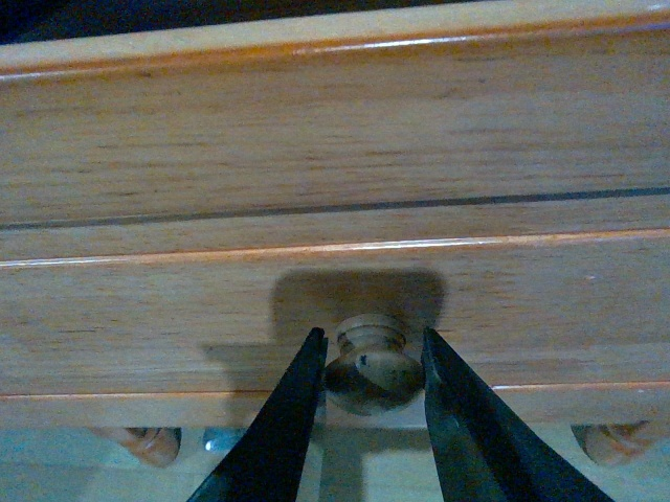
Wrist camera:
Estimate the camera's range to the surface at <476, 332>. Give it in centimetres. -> About 10.5 cm from the camera.
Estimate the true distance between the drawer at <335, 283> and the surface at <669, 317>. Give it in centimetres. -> I'd say 8.0 cm.
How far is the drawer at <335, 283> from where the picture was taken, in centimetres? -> Somewhere near 9.1 cm.
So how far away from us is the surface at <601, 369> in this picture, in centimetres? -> It's about 12.2 cm away.
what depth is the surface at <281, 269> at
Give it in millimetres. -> Looks like 88 mm.
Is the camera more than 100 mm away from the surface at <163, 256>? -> No
